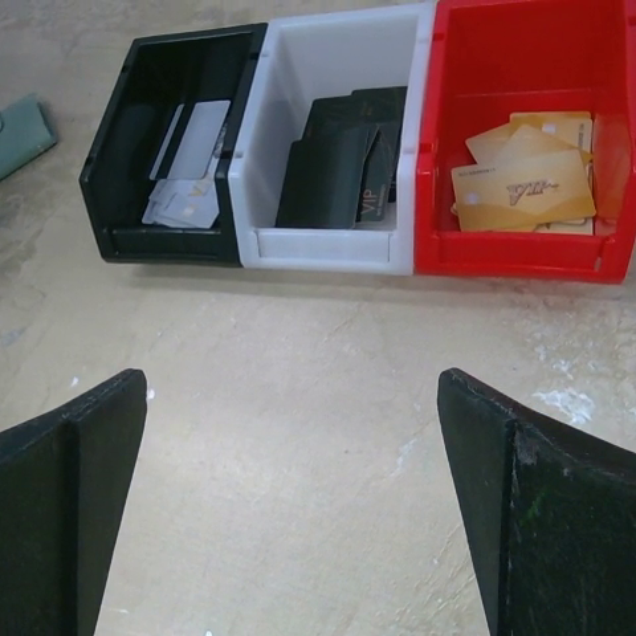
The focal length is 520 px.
If you cut the photo in half but wanted to keep the tan card at (543, 188), which half would you throw away, left or right?
left
In the camera's view, which direction should the gripper travel to get farther from the tan card at (543, 188), left or right?
left
